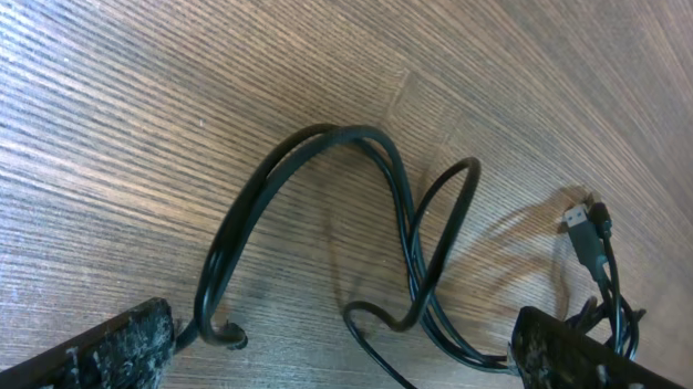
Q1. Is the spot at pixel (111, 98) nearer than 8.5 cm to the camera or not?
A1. No

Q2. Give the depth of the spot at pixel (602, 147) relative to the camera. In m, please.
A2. 0.24 m

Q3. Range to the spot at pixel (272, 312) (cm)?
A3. 16 cm

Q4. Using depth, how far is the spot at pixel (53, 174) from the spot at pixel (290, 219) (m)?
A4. 0.08 m

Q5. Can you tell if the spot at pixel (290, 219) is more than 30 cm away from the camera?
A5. No

